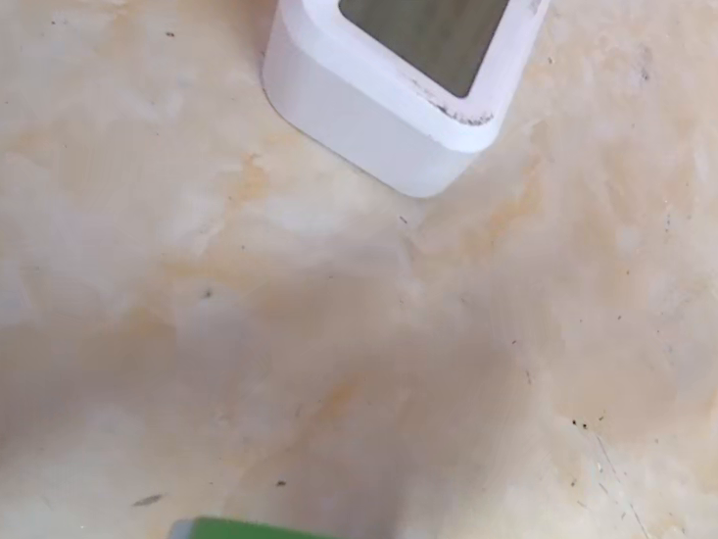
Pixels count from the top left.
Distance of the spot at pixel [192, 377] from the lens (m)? Around 0.217 metres.
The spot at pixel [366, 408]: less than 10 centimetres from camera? No
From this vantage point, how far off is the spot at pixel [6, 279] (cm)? It's 21.1 centimetres away.
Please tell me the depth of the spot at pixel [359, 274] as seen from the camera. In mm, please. It's roughly 243 millimetres from the lens.
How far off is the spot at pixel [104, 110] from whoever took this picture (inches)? 9.2 inches from the camera.
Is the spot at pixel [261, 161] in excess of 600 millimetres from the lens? No
